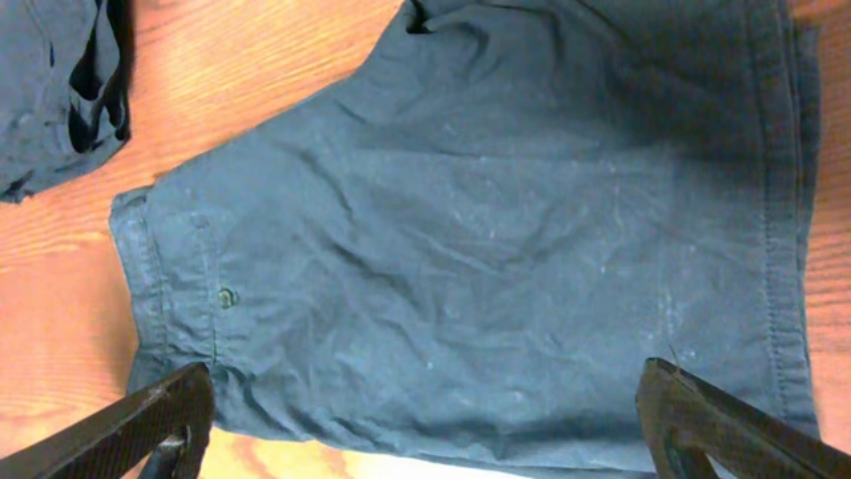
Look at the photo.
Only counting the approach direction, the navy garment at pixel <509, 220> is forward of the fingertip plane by 7.1 in.
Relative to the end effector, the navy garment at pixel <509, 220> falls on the right.
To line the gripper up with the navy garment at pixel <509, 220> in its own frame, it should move 2.1 in right and 1.3 in down.
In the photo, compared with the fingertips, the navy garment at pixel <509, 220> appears higher.
